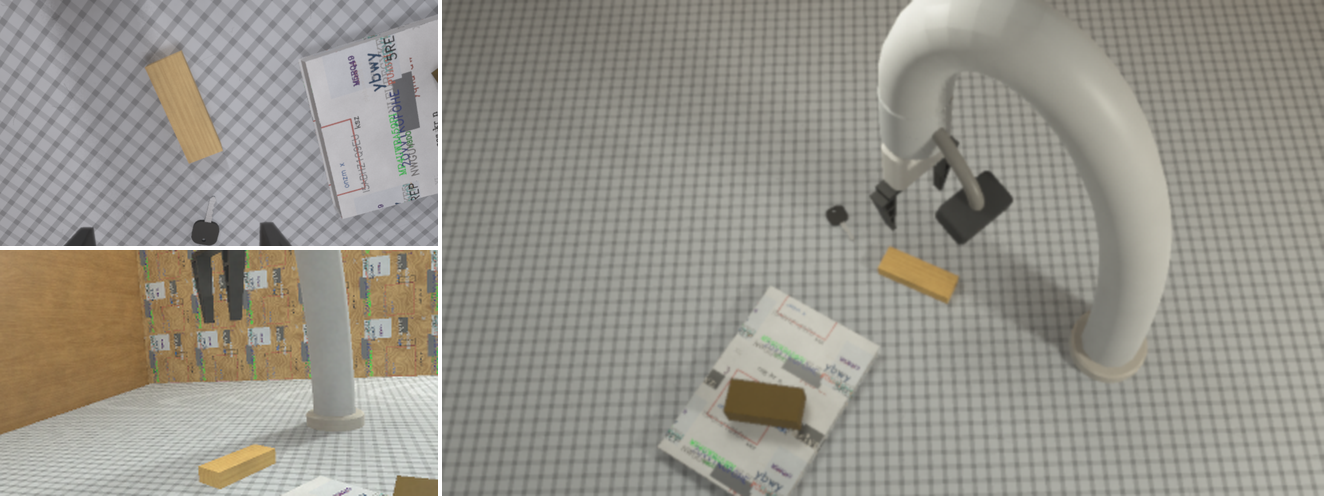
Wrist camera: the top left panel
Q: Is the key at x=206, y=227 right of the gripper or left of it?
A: right
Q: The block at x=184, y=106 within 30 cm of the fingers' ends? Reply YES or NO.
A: YES
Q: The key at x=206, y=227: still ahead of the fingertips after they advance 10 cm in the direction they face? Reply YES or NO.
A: YES
